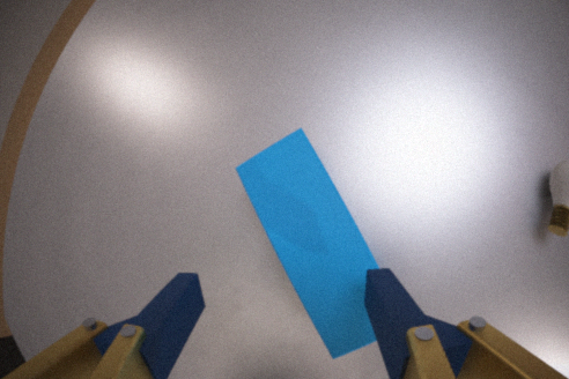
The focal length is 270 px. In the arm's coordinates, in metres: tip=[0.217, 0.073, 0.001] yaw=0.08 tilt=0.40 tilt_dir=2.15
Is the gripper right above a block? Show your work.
Block: at (312, 239)
Where the gripper would land: (297, 279)
Error right in the image ≈ 0.007 m
Error up in the image ≈ 0.018 m
Image right, in the arm's axes = (cos(yaw), sin(yaw)) = (cos(0.08), sin(0.08)) = (0.997, 0.080)
Image up, in the arm's axes = (-sin(yaw), cos(yaw)) = (-0.080, 0.997)
Move = error right × image right + error up × image up = 0.007 × (0.997, 0.080) + 0.018 × (-0.080, 0.997) = (0.006, 0.019) m
New position = tip + move = (0.217, 0.073) + (0.006, 0.019) = (0.223, 0.092) m
Distance to move = √(0.006² + 0.019²) = 0.01992 m
Lined up (within 0.02 m)? 0.01992 < 0.02, so yes
